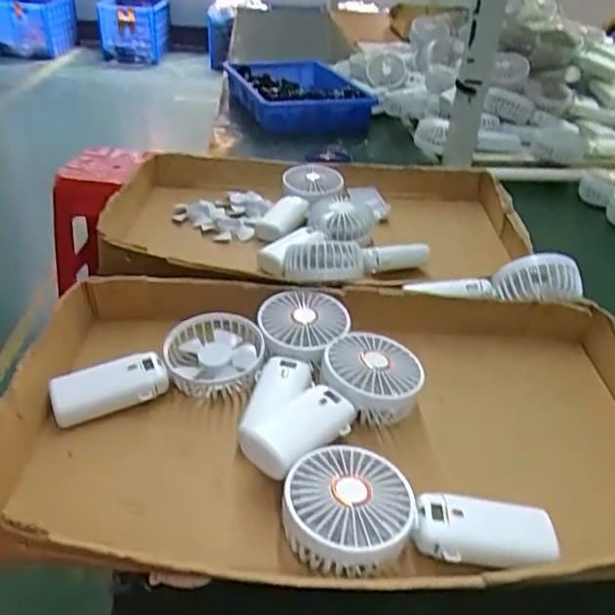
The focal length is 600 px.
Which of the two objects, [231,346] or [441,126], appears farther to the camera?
[441,126]

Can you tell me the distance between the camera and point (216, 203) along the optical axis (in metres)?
0.874

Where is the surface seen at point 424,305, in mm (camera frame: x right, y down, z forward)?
(121, -3, 617)

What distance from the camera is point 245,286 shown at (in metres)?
0.598

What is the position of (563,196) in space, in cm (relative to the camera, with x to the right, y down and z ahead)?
(43.3, -18.7, 100.6)

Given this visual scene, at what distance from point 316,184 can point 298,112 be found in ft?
1.311

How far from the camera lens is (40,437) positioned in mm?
481

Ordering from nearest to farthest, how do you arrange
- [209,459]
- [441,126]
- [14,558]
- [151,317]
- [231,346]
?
[14,558] → [209,459] → [231,346] → [151,317] → [441,126]

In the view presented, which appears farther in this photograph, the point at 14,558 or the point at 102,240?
the point at 102,240

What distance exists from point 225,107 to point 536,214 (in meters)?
0.681

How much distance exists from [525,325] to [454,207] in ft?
1.113

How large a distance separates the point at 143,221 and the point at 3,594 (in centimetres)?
78.5

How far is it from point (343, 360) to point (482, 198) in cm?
48.0

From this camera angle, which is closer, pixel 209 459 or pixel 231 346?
pixel 209 459

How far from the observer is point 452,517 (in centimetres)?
40.0

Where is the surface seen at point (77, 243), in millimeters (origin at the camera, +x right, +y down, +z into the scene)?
(-656, -182, 1699)

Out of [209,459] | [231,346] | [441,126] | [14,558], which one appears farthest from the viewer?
[441,126]

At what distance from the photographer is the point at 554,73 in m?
1.206

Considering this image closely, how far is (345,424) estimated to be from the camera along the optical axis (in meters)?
0.463

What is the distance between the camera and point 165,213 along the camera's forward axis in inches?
32.57

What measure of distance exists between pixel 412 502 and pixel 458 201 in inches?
23.87

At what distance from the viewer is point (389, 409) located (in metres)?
0.493

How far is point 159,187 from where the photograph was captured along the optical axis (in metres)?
0.912
